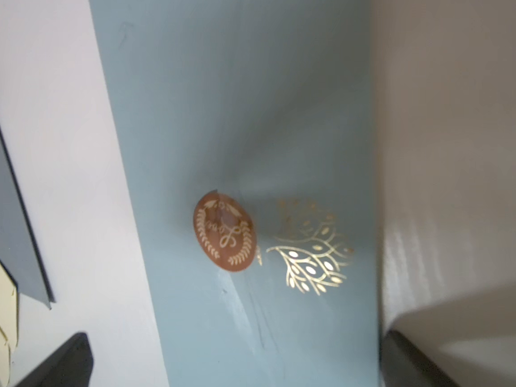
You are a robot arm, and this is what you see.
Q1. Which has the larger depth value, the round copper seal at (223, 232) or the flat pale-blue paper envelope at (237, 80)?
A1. round copper seal

